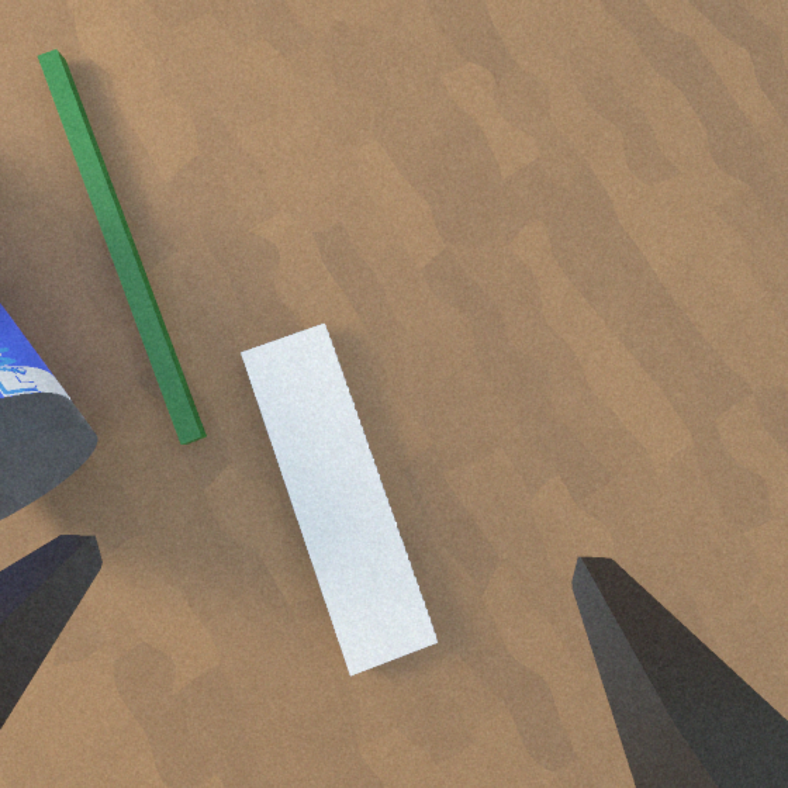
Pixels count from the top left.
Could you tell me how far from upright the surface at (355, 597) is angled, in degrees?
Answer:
90
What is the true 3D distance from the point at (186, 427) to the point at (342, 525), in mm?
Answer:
72
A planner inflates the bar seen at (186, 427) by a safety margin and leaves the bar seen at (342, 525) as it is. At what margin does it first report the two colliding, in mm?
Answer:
25
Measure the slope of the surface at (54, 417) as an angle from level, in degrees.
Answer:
78
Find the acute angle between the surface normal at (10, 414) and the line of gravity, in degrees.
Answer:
57
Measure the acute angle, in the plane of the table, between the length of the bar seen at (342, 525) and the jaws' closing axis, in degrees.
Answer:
68
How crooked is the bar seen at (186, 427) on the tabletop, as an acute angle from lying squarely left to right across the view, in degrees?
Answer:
68
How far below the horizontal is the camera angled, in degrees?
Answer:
85
